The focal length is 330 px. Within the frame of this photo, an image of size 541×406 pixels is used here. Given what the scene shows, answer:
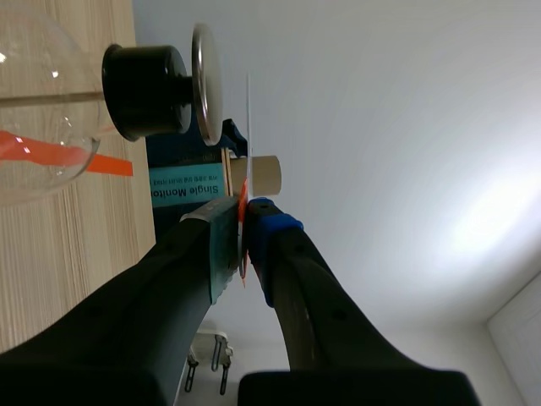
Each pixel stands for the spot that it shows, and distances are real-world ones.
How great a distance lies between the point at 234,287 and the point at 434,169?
1.126 m

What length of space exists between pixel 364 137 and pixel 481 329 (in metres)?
1.988

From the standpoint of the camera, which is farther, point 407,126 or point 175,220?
point 407,126

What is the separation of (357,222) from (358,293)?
0.660m

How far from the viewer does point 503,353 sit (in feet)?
7.022

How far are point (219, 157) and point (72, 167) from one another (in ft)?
1.455

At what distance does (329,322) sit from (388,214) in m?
1.383

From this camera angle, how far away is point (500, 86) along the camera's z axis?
96.5 centimetres

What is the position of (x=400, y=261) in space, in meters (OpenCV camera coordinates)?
(0.619, 0.301, 1.637)

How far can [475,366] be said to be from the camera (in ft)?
7.096

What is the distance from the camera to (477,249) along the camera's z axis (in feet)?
5.199

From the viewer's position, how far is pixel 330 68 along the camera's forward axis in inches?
35.80

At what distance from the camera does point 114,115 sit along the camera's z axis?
0.420 ft

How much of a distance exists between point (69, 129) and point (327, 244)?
4.711 ft

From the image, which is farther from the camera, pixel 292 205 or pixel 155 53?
pixel 292 205

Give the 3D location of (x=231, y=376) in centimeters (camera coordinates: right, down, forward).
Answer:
(-31.3, 123.3, 230.3)

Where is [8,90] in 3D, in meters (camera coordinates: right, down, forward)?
(-0.096, -0.040, 0.118)

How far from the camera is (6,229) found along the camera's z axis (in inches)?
8.39

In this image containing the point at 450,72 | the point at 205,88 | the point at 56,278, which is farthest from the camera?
the point at 450,72

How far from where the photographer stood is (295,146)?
1.097m

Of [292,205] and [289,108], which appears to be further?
[292,205]

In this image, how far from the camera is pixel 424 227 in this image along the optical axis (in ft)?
4.729

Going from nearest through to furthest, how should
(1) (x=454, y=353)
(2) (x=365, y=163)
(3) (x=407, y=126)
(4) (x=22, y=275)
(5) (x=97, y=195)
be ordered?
(4) (x=22, y=275), (5) (x=97, y=195), (3) (x=407, y=126), (2) (x=365, y=163), (1) (x=454, y=353)
